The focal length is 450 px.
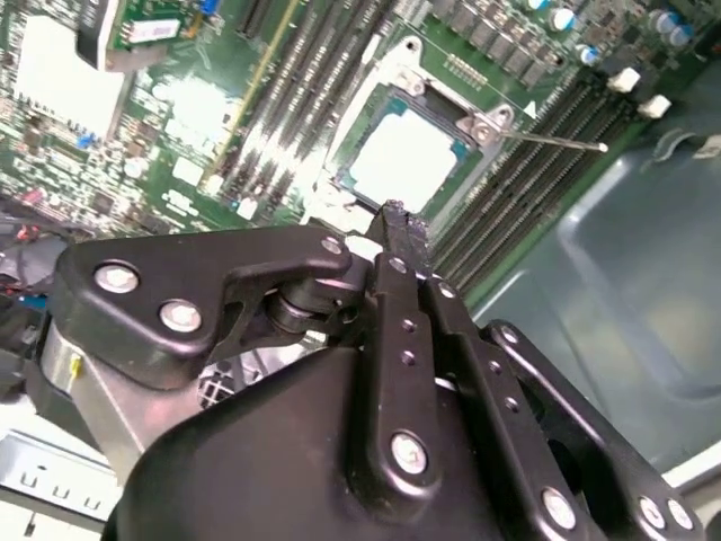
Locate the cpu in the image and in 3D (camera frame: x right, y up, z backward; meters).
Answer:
(404,158), at (0.023, 0.055, -0.225)

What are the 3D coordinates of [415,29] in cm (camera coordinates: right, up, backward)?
(2.6, 10.8, -20.1)

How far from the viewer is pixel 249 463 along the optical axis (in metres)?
0.06

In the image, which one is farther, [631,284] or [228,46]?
[228,46]

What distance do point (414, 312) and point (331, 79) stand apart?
0.15 metres

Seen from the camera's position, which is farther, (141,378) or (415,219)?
(415,219)

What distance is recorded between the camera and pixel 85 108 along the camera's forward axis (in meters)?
0.22

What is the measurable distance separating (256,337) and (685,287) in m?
0.15

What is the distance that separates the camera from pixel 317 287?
10.6 cm

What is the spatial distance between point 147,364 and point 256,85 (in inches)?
7.22

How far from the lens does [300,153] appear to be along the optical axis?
0.23 metres

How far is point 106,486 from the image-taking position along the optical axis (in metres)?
0.26

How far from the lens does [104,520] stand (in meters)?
0.28

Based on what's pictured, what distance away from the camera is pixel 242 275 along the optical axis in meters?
0.09

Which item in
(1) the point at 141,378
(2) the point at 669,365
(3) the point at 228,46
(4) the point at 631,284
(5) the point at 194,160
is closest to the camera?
(1) the point at 141,378

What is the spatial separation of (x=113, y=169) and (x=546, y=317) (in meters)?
0.24

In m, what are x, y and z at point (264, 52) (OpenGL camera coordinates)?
(-0.045, 0.102, -0.210)

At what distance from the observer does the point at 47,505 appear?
0.888ft
